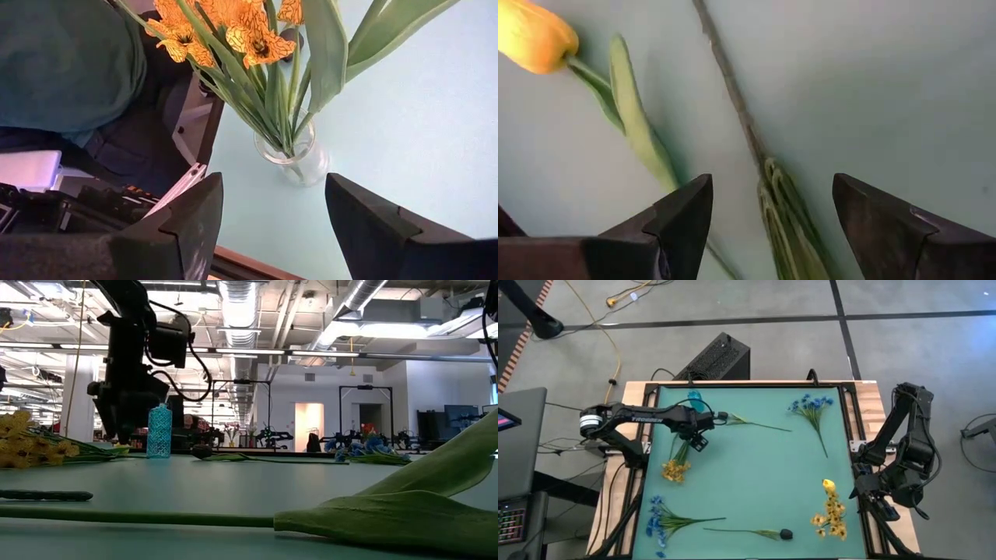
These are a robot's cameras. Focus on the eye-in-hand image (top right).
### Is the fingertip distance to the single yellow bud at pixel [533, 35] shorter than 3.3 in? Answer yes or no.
No.

